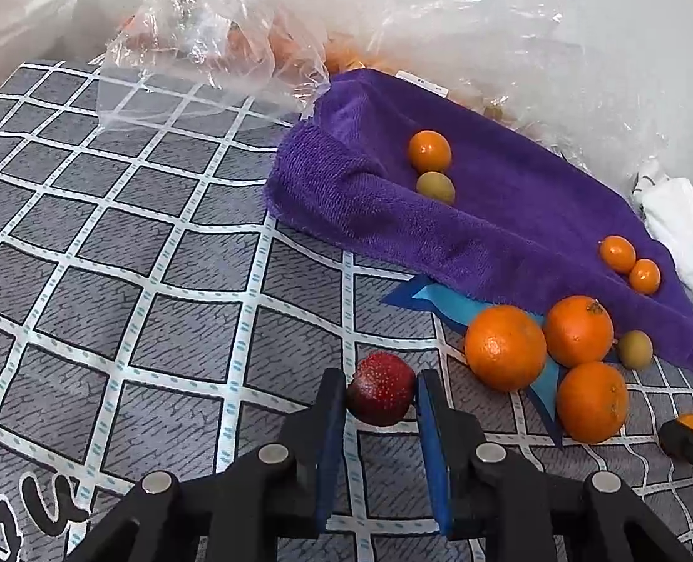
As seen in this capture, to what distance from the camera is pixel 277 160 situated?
17.3 cm

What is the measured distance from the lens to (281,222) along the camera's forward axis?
181mm

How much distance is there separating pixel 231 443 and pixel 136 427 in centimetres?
3.2

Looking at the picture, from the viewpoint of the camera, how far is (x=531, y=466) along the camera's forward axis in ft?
0.218

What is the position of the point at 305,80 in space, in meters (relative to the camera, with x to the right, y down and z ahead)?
(-0.032, -0.142, 0.246)

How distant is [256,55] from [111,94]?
116 millimetres

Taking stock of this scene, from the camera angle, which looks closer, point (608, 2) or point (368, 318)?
point (368, 318)

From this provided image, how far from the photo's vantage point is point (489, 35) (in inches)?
14.15

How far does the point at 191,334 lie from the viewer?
13.2 cm

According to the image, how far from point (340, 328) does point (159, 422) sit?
0.081 metres

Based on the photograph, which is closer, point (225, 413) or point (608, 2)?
point (225, 413)

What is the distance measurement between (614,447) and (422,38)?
422 mm

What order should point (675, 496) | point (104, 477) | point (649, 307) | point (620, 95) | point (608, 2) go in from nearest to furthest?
point (104, 477) < point (675, 496) < point (649, 307) < point (608, 2) < point (620, 95)

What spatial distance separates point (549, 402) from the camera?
16.7 centimetres

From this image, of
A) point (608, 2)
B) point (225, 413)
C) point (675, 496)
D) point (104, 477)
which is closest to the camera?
point (104, 477)

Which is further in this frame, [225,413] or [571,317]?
[571,317]

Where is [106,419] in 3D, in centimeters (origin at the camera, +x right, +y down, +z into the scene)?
(-7.8, 4.4, 10.1)

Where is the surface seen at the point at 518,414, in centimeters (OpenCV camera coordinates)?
(7.8, 6.1, 15.6)

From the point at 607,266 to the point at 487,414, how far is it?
8.86 inches

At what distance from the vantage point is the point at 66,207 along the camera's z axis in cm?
14.8

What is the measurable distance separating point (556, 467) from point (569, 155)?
1.221ft

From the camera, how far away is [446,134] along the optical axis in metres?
0.328

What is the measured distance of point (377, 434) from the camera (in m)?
0.130
